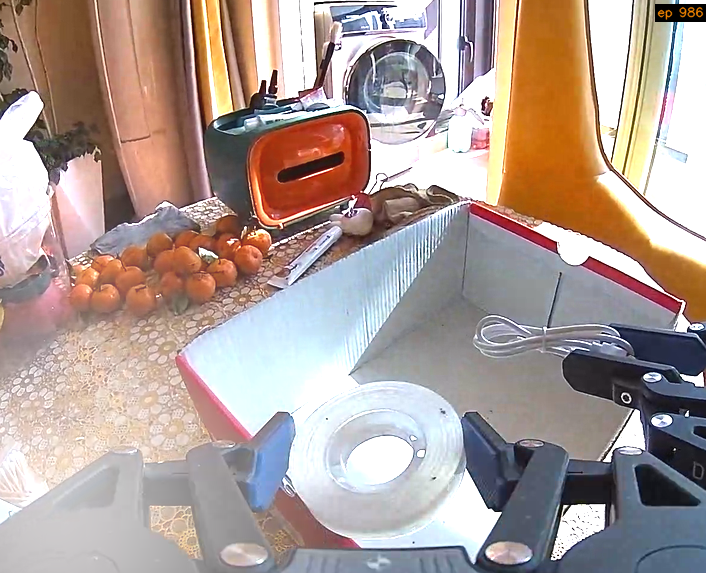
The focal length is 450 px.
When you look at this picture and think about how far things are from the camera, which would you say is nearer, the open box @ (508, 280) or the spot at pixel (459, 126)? the open box @ (508, 280)
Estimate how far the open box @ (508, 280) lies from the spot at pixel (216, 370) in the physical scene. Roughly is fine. approx. 260 mm
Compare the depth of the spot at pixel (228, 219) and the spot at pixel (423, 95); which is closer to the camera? the spot at pixel (228, 219)
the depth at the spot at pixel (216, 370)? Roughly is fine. approx. 273 mm
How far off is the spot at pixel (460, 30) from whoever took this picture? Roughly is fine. approx. 2214 mm
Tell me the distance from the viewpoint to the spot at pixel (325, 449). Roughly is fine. approx. 142 mm
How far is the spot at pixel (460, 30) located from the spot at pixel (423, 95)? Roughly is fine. approx. 678 mm
